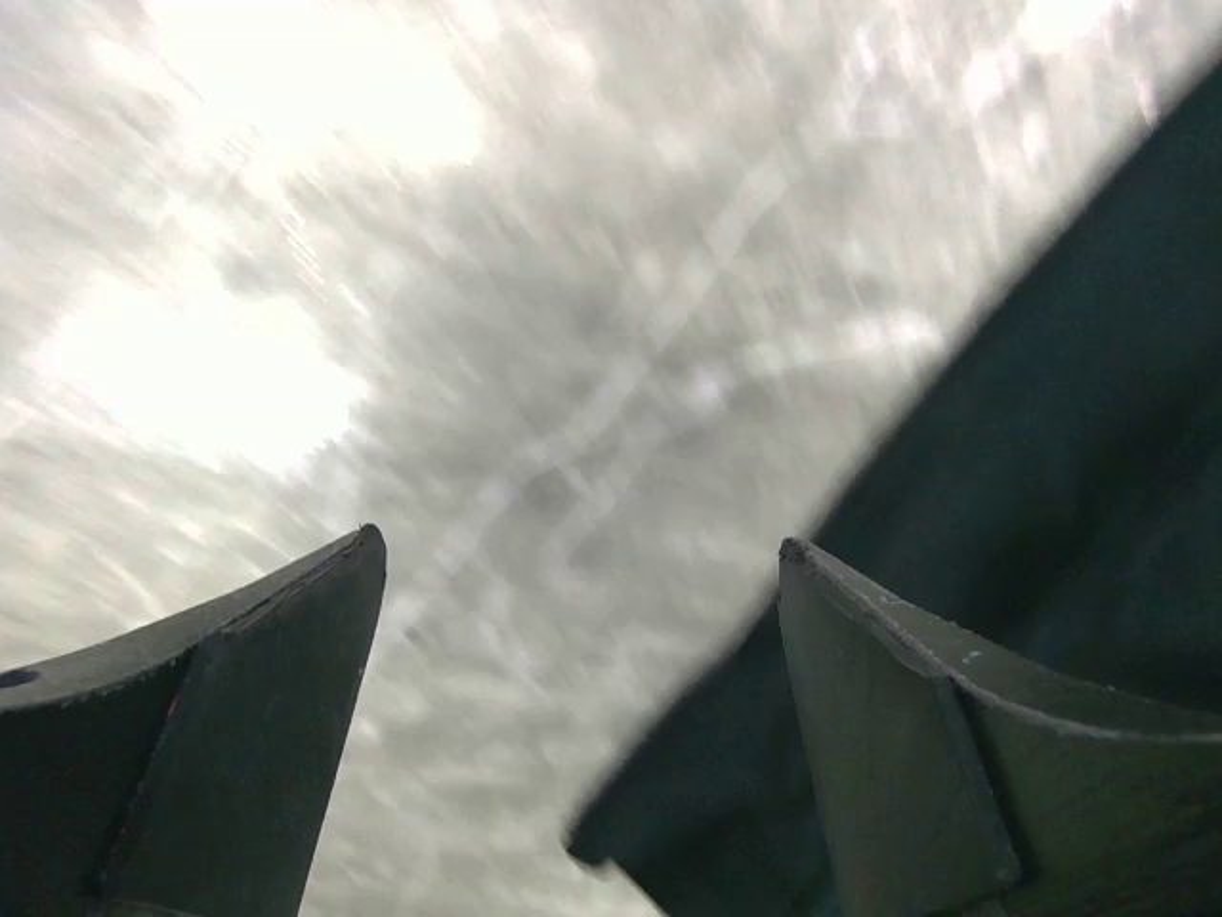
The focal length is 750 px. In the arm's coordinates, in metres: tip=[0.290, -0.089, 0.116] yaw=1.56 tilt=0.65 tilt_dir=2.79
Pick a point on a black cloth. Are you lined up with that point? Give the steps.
Black cloth: at (1041, 501)
Going straight down, the gripper lands at: (513, 433)
Gap right in the image ≈ 0.213 m
Gap up in the image ≈ -0.038 m
Image right, in the arm's axes = (cos(yaw), sin(yaw)) = (cos(1.56), sin(1.56)) = (0.011, 1.000)
Image up, in the arm's axes = (-sin(yaw), cos(yaw)) = (-1.000, 0.011)
Move = gap right × image right + gap up × image up = 0.213 × (0.011, 1.000) + (-0.038) × (-1.000, 0.011) = (0.040, 0.213) m
Target = tip + move = (0.290, -0.089) + (0.040, 0.213) = (0.330, 0.124) m
Distance to move = √(0.040² + 0.213²) = 0.217 m
Lined up (within 0.02 m)? 0.217 ≥ 0.02, so no
